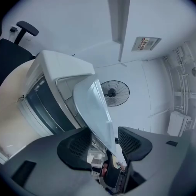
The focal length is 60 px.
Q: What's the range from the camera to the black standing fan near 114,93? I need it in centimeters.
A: 128.0 cm.
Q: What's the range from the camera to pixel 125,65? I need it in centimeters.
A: 139.4 cm.
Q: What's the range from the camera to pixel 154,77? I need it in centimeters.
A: 120.7 cm.
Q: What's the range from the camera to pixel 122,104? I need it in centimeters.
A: 156.8 cm.
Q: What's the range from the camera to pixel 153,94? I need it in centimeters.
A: 128.6 cm.
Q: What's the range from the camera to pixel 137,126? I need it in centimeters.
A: 151.2 cm.
